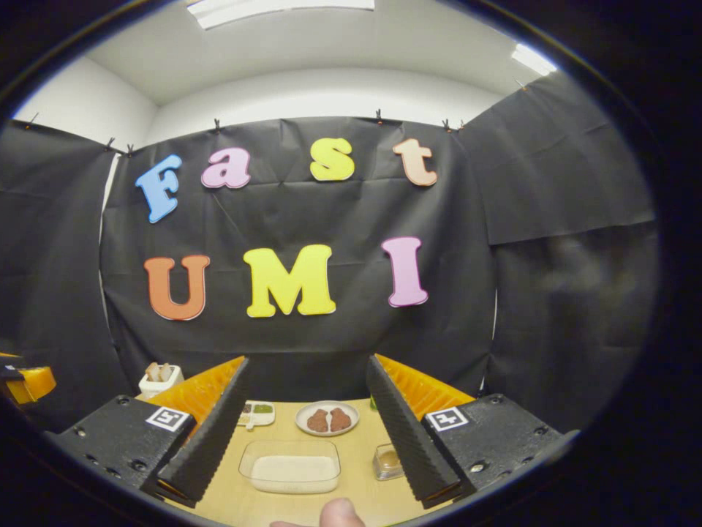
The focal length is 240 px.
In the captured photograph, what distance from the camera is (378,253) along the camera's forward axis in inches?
37.13

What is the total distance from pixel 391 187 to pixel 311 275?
0.56 m

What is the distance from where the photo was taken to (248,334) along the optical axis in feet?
2.65

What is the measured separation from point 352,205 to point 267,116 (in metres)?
0.78

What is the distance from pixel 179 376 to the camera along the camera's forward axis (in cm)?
54.3

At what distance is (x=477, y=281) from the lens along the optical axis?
95.2 cm

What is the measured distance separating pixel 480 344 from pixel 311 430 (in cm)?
82.0

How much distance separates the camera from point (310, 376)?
829 mm

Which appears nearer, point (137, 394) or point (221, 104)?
point (137, 394)

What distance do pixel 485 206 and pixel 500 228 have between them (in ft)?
0.52

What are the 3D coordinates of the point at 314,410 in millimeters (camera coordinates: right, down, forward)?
(-96, 551, 632)

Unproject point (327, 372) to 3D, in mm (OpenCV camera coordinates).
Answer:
(-77, 489, 841)

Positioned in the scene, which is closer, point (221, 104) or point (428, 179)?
point (428, 179)

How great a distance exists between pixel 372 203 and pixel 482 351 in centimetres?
91.2

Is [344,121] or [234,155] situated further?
[344,121]

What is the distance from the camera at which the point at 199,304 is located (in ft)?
2.50

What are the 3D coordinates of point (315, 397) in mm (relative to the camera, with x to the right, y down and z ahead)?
(-119, 625, 820)

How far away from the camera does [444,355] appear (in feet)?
3.00

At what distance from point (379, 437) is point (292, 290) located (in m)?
0.66

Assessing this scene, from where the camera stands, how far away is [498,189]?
903mm

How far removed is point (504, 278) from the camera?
0.89 m
